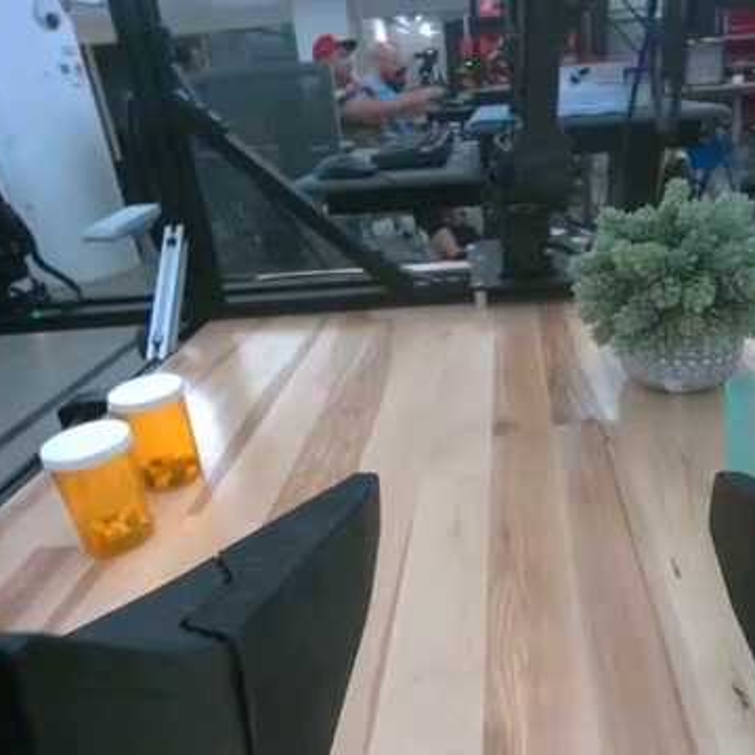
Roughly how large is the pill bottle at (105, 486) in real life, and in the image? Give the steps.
Actual size ≈ 7.2 cm
Edge pixels: (76, 427), (134, 543)
Size in pixels = √((134 − 76)² + (543 − 427)²) = 130 px
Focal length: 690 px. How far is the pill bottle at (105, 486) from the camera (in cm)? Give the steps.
Depth = focal length × actual size / size in pixels = 690 × 7.2 / 130 = 38.2 cm
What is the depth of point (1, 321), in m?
0.773
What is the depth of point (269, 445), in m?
0.491
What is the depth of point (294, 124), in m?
1.927
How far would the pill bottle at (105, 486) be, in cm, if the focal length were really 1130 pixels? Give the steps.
Depth = focal length × actual size / size in pixels = 1130 × 7.2 / 130 = 62.6 cm
